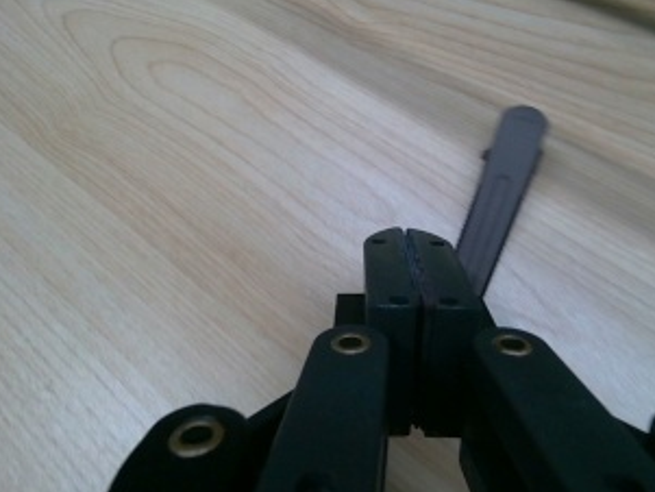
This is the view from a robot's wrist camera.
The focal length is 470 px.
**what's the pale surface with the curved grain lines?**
a wood-grain surface

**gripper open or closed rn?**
closed

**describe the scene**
A black gripper is at the bottom of the view, over a light wood-grain surface. A slim dark grey stick-like item with a rounded end lies just beyond the fingertips, partly hidden by the gripper. The rest of the surface is mostly clear.

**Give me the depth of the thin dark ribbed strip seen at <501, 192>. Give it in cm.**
Around 11.8 cm

